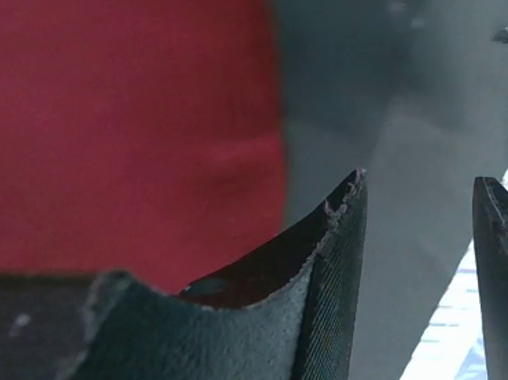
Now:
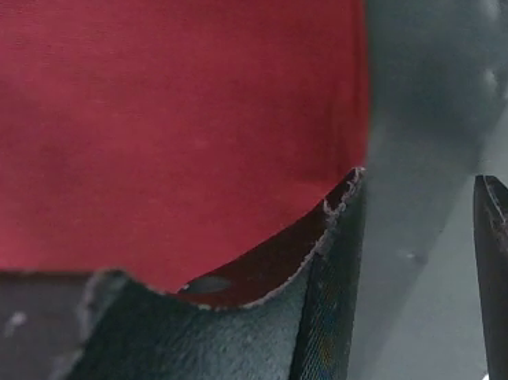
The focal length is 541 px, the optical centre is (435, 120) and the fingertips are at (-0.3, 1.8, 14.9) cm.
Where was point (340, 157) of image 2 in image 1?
[257, 111]
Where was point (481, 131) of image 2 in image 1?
[393, 62]
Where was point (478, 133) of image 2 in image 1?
[391, 66]
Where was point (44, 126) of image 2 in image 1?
out of view
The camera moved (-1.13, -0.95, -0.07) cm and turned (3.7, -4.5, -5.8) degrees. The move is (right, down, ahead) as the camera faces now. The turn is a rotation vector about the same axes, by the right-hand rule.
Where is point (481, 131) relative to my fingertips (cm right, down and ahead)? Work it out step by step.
In image 1: (393, 62)
Lens distortion: small
Without the rotation = (393, 62) rotated by (-3.7, 4.5, 5.8) degrees = (440, 95)
Parallax in x = 440 - 481 = -41 px
Pixels from centre = 440 - 435 = 5 px
Depth = (focal length * move right - pixels from centre * move ahead) / parallax = (541 * (-1.13) - 5 * (-0.07)) / (-41) = (-611.33 - (-0.35)) / (-41) = -610.98 / (-41) = 14.9 cm
Right of the camera = (x - centre x) * depth / focal length = (481 - 435) * 14.9 / 541 = 1.3 cm
Down from the camera = (y - centre y) * depth / focal length = (131 - 120) * 14.9 / 541 = 0.3 cm
Offset = (right, down, depth) - fingertips = (1.3, 0.3, 14.9) - (-0.3, 1.8, 14.9) = (1.6, -1.5, 0.0) cm
Would closing now pinch that exact spot? maybe
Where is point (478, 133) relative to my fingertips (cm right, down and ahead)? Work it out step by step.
In image 1: (391, 66)
Lens distortion: small
Without the rotation = (391, 66) rotated by (-3.7, 4.5, 5.8) degrees = (438, 99)
Parallax in x = 438 - 478 = -40 px
Pixels from centre = 438 - 435 = 3 px
Depth = (focal length * move right - pixels from centre * move ahead) / parallax = (541 * (-1.13) - 3 * (-0.07)) / (-40) = (-611.33 - (-0.21)) / (-40) = -611.12 / (-40) = 15.3 cm
Right of the camera = (x - centre x) * depth / focal length = (478 - 435) * 15.3 / 541 = 1.2 cm
Down from the camera = (y - centre y) * depth / focal length = (133 - 120) * 15.3 / 541 = 0.4 cm
Offset = (right, down, depth) - fingertips = (1.2, 0.4, 15.3) - (-0.3, 1.8, 14.9) = (1.5, -1.4, 0.4) cm
Would closing now pinch that exact spot? maybe
